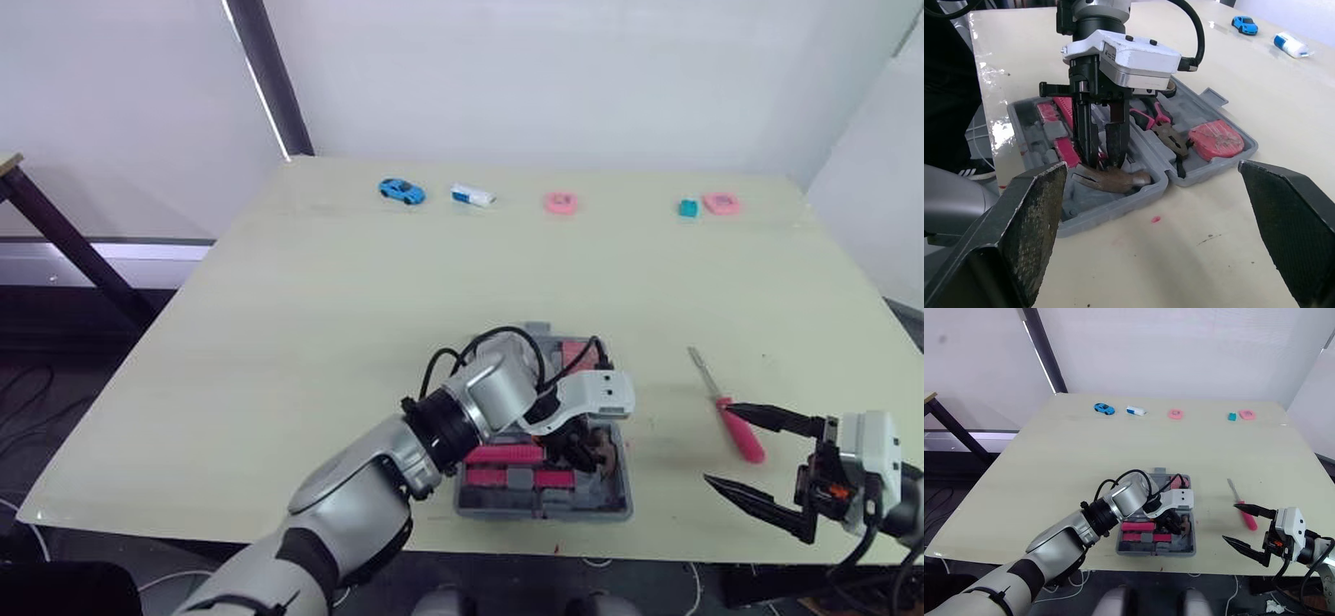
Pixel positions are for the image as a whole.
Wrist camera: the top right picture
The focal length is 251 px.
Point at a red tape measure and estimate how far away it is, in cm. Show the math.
Pixel: (1215, 138)
Endpoints: (1192, 146), (1239, 134)
Size in the image = √((1239 - 1192)² + (146 - 134)²) = 49 px
True size ≈ 5.9 cm
Depth = focal length × true size / size in the image = 251 × 5.9 / 49 = 30.2 cm
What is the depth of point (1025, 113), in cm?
31.6
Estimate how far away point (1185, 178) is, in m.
0.240
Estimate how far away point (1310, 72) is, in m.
0.464
